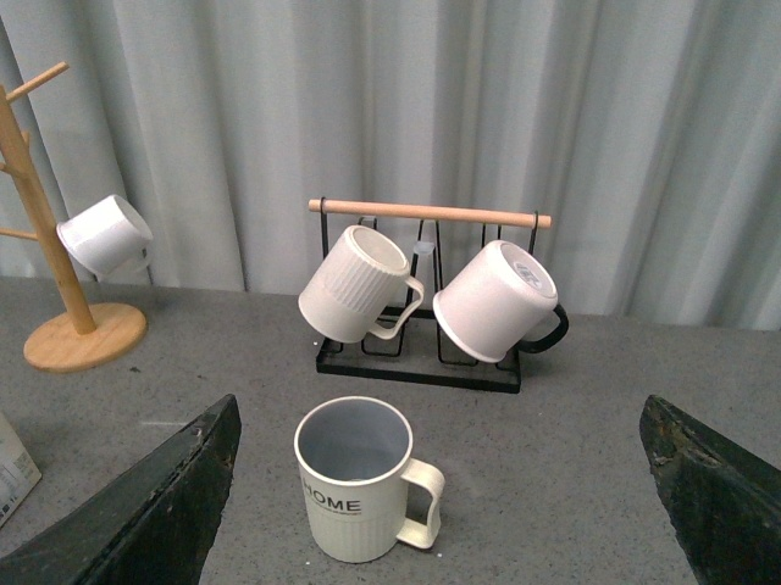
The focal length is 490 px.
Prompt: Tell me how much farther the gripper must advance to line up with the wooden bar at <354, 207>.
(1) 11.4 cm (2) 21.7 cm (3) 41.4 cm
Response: 3

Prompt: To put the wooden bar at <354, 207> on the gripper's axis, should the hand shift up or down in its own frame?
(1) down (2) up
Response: 1

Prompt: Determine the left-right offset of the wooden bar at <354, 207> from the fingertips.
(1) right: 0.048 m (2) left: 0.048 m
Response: 2

